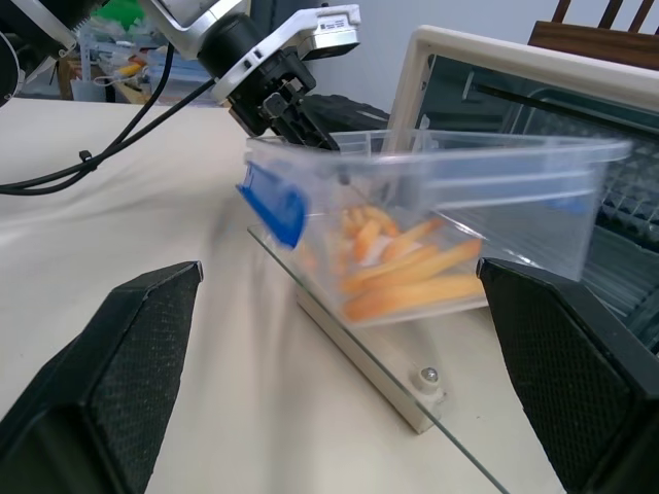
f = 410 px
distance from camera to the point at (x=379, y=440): 210 millimetres
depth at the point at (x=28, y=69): 283 millimetres
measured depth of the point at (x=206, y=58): 288 millimetres
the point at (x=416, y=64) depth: 332 millimetres
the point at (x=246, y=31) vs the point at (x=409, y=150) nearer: The point at (x=246, y=31)
